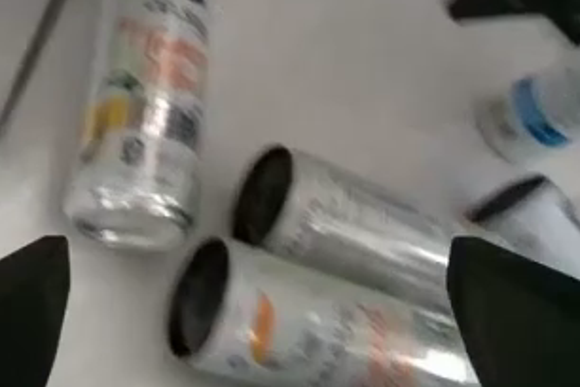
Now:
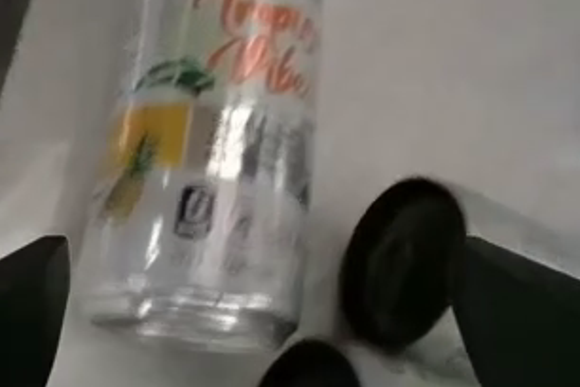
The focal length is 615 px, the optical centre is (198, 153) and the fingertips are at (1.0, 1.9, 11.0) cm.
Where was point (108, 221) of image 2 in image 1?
[84, 162]
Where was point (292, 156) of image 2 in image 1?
[188, 124]
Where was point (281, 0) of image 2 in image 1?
[179, 38]
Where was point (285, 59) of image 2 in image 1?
[182, 71]
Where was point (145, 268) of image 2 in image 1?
[104, 184]
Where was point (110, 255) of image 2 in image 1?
[85, 181]
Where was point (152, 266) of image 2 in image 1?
[108, 183]
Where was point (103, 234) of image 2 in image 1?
[81, 170]
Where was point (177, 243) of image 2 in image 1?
[123, 168]
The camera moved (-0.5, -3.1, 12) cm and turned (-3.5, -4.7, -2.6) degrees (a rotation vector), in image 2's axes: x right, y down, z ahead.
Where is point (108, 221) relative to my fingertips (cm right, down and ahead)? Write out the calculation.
In image 1: (84, 162)
Lens distortion: small
With the camera's turn undone = (84, 162) rotated by (3.5, 4.7, 2.6) degrees = (136, 121)
Shift in y = 121 − 221 = -100 px
Pixels from centre = 121 − 153 = -32 px
Depth = (focal length × move down − pixels from centre × move ahead) ÷ shift = (615 × (-3.1) − (-32) × 12) ÷ (-100) = (-1906.5 − (-384)) ÷ (-100) = -1522.5 ÷ (-100) = 15.2 cm
Right of the camera = (x − centre x) × depth ÷ focal length = (108 − 198) × 15.2 ÷ 615 = -2.2 cm
Down from the camera = (y − centre y) × depth ÷ focal length = (221 − 153) × 15.2 ÷ 615 = 1.7 cm
From the fingertips = (right, down, depth) − fingertips = (-2.2, 1.7, 15.2) − (1.0, 1.9, 11.0) = (-3.2, -0.2, 4.2) cm
Between the fingers? no
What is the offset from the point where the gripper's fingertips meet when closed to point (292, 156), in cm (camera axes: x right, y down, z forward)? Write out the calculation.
In image 1: (188, 124)
Lens distortion: small
With the camera's turn undone = (188, 124) rotated by (3.5, 4.7, 2.6) degrees = (241, 87)
Shift in y = 87 − 156 = -69 px
Pixels from centre = 87 − 153 = -66 px
Depth = (focal length × move down − pixels from centre × move ahead) ÷ shift = (615 × (-3.1) − (-66) × 12) ÷ (-69) = (-1906.5 − (-792)) ÷ (-69) = -1114.5 ÷ (-69) = 16.2 cm
Right of the camera = (x − centre x) × depth ÷ focal length = (292 − 198) × 16.2 ÷ 615 = 2.5 cm
Down from the camera = (y − centre y) × depth ÷ focal length = (156 − 153) × 16.2 ÷ 615 = 0.1 cm
From the fingertips = (right, down, depth) − fingertips = (2.5, 0.1, 16.2) − (1.0, 1.9, 11.0) = (1.5, -1.8, 5.2) cm
Between the fingers? no
